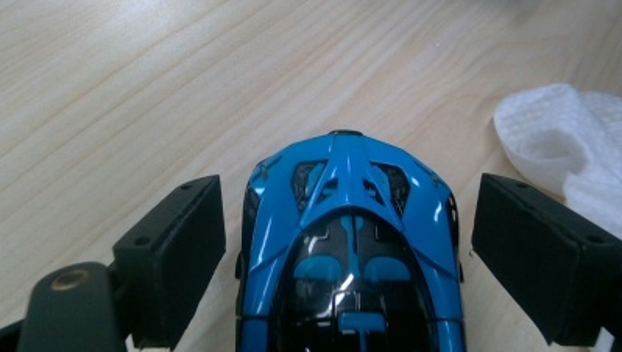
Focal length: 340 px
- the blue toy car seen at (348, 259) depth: 9.8 centimetres.
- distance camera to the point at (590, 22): 16.8 centimetres.
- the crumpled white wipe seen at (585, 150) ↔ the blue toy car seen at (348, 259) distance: 9.3 centimetres.
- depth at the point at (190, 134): 13.5 centimetres.
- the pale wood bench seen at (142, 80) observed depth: 14.3 centimetres.
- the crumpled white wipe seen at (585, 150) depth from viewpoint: 11.5 centimetres.
